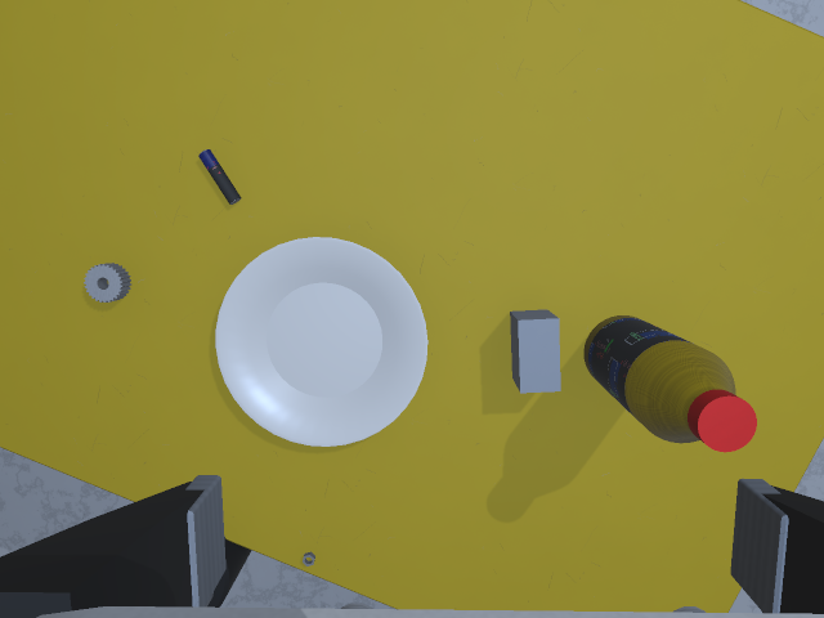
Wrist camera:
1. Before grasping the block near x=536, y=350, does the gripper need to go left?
No.
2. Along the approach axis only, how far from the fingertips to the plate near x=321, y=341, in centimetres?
37.2 cm.
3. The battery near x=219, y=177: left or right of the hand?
Left.
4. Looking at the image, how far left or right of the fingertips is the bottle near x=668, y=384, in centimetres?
Right: 12.9 cm.
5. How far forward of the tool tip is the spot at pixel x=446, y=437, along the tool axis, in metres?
0.373 m.
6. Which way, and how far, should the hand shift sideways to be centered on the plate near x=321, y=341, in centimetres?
Left: 9.3 cm.
